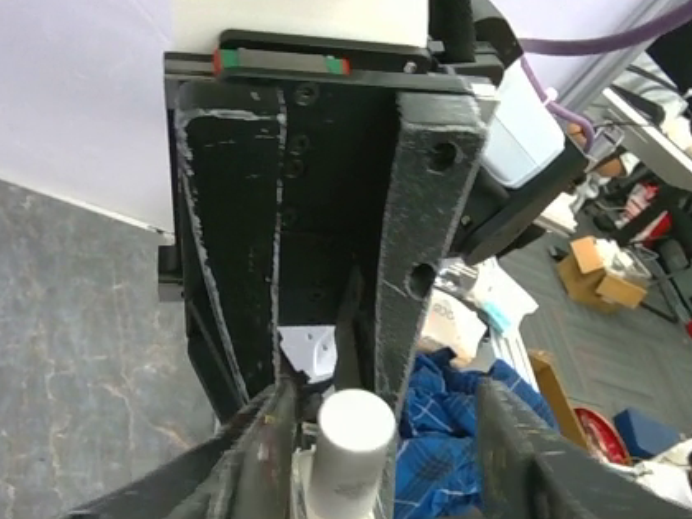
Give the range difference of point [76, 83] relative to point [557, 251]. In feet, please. -9.1
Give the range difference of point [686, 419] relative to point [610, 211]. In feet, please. -2.9
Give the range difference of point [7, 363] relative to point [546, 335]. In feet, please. -7.4
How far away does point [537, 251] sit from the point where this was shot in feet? 11.2
